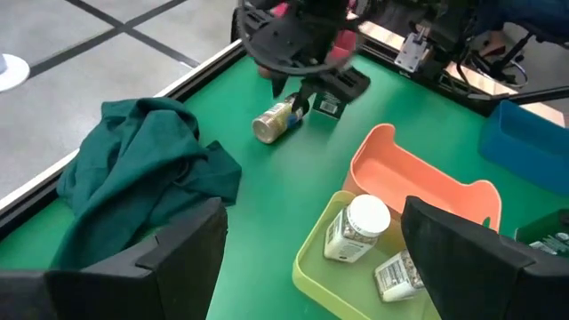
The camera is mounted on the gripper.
**To reach the spice jar located at [362, 220], which is stationary, would the orange bin located at [389, 174] move closer to the camera or farther from the camera?**
closer

**Would the orange bin located at [389, 174] have to move left to line up with the gripper?**
yes

**Along the horizontal axis, is the end effector left of the spice jar located at [362, 220]?**
yes

